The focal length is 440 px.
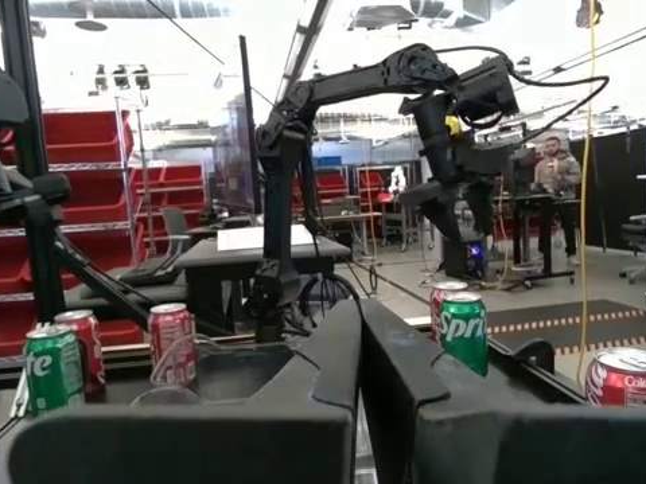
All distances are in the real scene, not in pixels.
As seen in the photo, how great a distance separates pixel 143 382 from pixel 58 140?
2193mm

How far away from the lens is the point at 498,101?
22.57 inches

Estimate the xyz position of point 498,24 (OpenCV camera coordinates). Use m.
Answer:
(1.947, -2.416, 4.847)

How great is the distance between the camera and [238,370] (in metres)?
0.715

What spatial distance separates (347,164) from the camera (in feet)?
17.633

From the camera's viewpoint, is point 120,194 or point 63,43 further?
point 63,43

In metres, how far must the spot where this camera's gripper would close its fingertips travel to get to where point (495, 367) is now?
0.657

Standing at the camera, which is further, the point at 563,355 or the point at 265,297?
the point at 563,355

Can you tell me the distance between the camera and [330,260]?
1.242 m

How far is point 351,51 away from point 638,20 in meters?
2.734

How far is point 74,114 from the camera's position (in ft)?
7.916

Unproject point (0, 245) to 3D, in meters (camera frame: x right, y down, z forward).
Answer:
(-1.751, 0.017, 2.293)

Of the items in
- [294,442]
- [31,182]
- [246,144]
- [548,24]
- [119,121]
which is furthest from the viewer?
[548,24]

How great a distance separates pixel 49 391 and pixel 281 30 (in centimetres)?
432.8

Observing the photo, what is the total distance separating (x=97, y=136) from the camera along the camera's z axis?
7.990 feet

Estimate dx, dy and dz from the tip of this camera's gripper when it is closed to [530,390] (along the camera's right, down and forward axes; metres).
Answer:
(0.277, 0.185, 0.489)

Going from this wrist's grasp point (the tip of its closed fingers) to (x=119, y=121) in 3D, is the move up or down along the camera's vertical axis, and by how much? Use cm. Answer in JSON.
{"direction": "up", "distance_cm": 71.4}

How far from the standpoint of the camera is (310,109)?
70.6cm

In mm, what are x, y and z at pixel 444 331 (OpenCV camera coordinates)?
(181, 133, 650)

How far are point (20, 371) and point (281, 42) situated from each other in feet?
13.807

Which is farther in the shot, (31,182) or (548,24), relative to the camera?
(548,24)

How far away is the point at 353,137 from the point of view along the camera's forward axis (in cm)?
535.8

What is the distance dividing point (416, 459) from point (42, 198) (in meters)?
0.807

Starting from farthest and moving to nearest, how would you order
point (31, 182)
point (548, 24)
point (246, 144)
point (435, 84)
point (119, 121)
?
point (548, 24)
point (119, 121)
point (246, 144)
point (31, 182)
point (435, 84)

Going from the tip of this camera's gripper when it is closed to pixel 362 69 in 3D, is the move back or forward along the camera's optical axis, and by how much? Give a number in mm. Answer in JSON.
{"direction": "forward", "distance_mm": 543}

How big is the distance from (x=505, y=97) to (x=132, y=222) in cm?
239.0

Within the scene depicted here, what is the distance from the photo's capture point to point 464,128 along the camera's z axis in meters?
0.601
